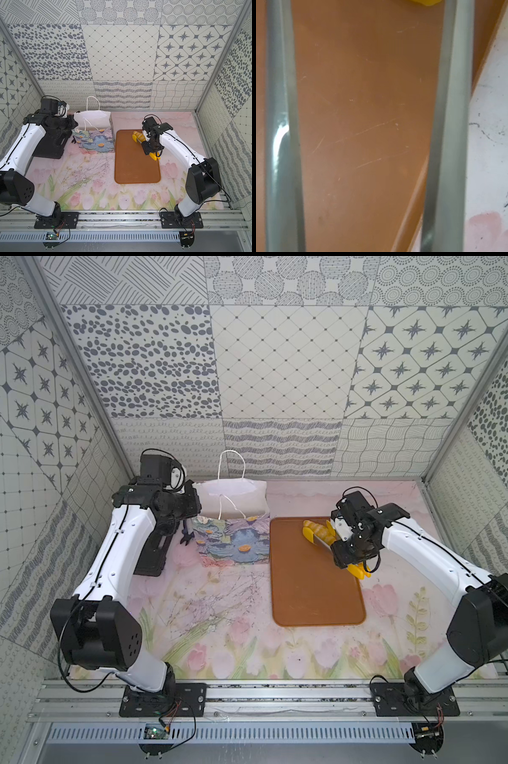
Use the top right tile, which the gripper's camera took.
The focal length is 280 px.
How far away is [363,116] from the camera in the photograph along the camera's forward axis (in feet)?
0.673

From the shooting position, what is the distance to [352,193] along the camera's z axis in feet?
0.720

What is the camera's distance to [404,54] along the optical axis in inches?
7.76

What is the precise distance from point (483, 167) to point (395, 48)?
0.360 ft

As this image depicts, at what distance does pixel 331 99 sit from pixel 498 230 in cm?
16.8

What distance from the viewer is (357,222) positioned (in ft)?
0.743

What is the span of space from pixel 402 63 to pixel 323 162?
0.288 feet

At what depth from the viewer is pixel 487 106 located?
0.712 ft

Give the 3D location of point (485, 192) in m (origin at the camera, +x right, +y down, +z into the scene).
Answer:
(0.080, 0.048, 0.235)

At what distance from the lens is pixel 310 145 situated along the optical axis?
20.6 centimetres

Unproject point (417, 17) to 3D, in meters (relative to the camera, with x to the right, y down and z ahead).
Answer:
(0.023, -0.068, 0.192)

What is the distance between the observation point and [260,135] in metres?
0.200

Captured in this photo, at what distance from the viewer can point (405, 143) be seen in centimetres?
21.4

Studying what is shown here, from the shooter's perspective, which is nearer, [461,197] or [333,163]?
[461,197]

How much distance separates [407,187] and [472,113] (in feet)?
0.234

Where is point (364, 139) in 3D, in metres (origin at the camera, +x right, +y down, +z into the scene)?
(-0.014, 0.009, 0.210)

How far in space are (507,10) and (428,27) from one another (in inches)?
2.21

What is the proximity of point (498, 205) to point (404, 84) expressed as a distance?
0.396ft

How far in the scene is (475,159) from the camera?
8.93 inches
